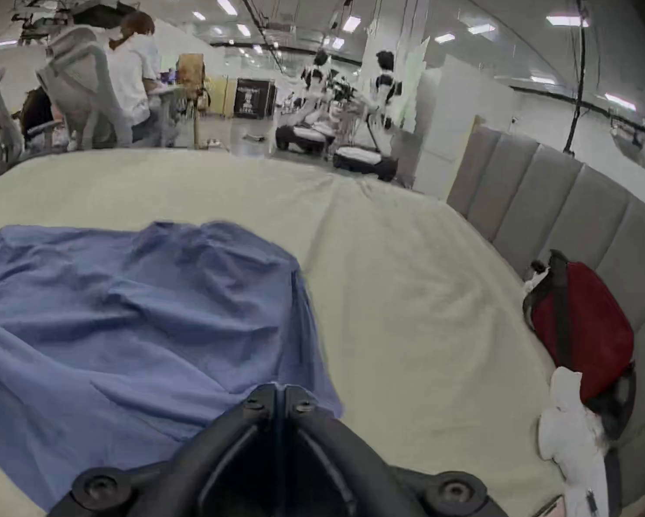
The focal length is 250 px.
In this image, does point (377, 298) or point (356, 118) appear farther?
point (356, 118)

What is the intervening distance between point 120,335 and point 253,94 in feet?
24.682

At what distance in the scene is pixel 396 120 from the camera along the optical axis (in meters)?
2.690

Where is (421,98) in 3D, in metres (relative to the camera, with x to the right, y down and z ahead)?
(1.324, -2.043, 2.656)

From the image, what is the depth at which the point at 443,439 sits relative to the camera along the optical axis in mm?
168

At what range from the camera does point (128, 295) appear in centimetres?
16.7

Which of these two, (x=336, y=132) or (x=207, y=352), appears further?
(x=336, y=132)

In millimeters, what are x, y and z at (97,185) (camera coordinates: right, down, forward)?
(-516, -189, 403)

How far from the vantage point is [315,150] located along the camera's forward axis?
3218mm

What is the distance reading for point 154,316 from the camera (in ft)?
0.530

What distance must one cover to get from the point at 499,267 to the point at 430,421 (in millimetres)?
494

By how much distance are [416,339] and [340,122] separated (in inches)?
144.13

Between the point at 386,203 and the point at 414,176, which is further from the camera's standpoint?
the point at 414,176

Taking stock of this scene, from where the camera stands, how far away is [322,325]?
9.74 inches

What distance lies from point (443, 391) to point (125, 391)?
0.912 feet

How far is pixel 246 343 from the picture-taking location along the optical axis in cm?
17.3

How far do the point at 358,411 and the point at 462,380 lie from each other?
5.36 inches

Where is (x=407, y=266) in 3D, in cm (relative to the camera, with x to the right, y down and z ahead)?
(14.0, 1.1, 39.7)

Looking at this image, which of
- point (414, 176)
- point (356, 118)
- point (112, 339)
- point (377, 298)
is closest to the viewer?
point (112, 339)

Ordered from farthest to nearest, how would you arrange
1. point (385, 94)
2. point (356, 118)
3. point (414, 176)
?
point (356, 118), point (414, 176), point (385, 94)

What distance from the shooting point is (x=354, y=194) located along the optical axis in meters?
0.649

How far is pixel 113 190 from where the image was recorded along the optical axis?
0.395 meters

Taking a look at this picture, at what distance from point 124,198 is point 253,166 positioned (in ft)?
1.263
